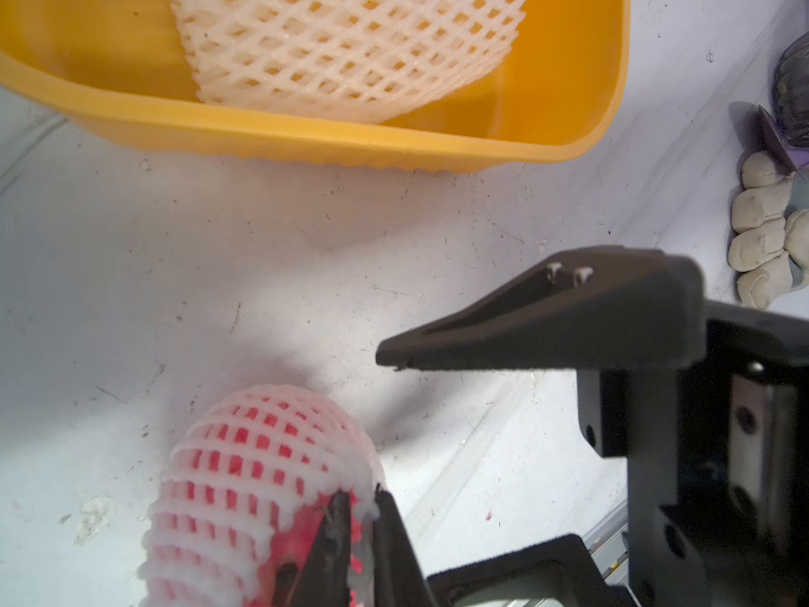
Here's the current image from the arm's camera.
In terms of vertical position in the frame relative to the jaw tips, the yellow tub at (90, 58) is further up.
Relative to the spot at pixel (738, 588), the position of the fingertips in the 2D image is higher.
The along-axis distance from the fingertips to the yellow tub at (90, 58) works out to 9.3 centimeters.
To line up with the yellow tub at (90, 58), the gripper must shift left.
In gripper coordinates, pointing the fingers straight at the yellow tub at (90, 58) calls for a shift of 10.2 centimeters to the left and 10.7 centimeters up.
